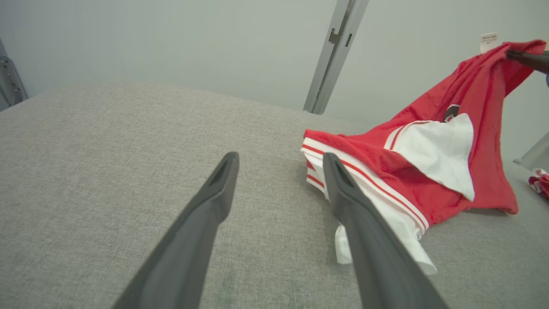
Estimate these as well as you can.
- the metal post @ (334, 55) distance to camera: 63 centimetres
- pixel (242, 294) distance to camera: 15 centimetres
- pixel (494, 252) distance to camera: 22 centimetres
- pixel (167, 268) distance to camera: 6 centimetres
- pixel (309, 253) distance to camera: 18 centimetres
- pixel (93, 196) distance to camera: 18 centimetres
